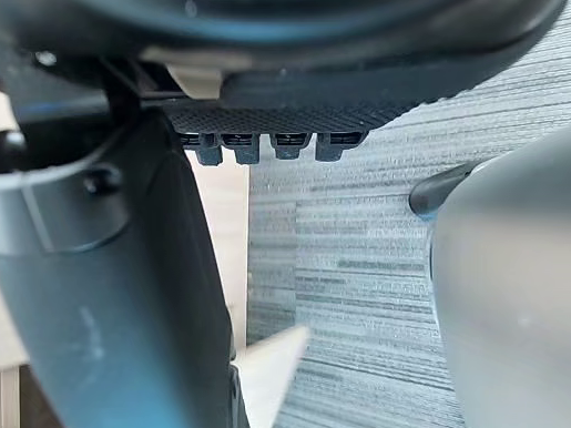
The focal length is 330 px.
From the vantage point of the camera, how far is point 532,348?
151 mm

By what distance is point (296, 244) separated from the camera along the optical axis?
0.664 meters

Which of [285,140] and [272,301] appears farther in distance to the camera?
[272,301]

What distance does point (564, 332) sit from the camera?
0.463ft

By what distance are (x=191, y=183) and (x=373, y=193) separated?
0.566 metres

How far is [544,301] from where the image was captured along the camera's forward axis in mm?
149

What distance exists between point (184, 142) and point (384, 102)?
59 mm

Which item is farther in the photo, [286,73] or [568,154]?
[568,154]

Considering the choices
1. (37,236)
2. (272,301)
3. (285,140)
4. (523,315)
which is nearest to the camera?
(37,236)

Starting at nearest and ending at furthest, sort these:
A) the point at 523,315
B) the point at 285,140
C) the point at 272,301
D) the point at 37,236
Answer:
1. the point at 37,236
2. the point at 285,140
3. the point at 523,315
4. the point at 272,301

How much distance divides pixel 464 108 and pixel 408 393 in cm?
47.7

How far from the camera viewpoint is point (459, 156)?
54.7 centimetres

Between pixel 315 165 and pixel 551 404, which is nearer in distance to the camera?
pixel 551 404

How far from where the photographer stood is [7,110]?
1.061ft

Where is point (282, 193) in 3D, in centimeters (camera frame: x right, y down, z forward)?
(-0.7, -4.2, 68.7)

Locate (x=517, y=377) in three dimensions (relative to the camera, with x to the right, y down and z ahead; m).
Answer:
(0.111, 0.079, 0.157)

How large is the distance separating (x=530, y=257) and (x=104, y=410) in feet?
0.590

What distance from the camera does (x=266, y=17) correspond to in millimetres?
47

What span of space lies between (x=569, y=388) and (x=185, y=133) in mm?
182

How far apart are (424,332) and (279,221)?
33.1 centimetres

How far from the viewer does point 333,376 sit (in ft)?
1.998

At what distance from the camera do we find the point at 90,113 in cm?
4.9

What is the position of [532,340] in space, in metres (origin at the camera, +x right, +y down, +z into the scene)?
(0.113, 0.058, 0.152)
